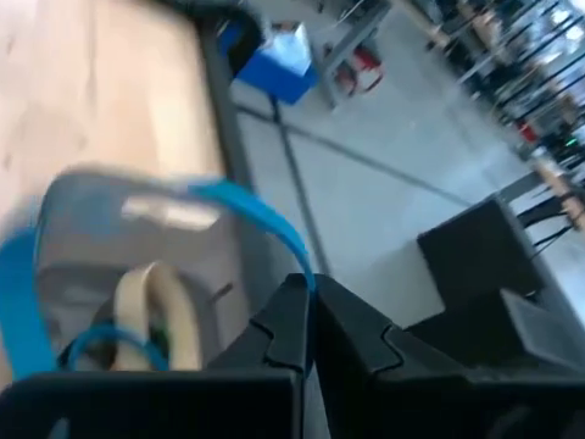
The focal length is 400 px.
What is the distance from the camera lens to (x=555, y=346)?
1.50 metres

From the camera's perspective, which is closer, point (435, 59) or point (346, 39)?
point (346, 39)

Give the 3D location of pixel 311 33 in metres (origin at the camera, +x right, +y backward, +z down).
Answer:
(0.147, -3.176, -1.487)

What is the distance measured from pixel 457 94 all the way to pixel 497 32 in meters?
0.98

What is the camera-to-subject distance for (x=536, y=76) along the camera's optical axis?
17.439 feet

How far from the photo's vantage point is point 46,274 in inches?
8.46

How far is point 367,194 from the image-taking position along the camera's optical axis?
8.009 ft

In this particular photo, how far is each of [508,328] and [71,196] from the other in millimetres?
1521

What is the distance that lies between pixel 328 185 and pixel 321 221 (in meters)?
0.30

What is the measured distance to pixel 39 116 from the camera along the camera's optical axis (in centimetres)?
26.6

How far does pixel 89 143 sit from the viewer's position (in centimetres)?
28.2

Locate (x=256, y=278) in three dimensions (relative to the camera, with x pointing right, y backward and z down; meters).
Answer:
(-0.026, -0.284, 0.043)

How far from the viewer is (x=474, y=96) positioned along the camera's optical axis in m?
6.16

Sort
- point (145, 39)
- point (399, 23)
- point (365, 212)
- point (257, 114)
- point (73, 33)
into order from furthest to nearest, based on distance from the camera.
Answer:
1. point (399, 23)
2. point (365, 212)
3. point (257, 114)
4. point (145, 39)
5. point (73, 33)

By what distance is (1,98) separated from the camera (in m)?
0.25

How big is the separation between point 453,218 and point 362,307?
2.49m

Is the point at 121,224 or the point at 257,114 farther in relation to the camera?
the point at 257,114
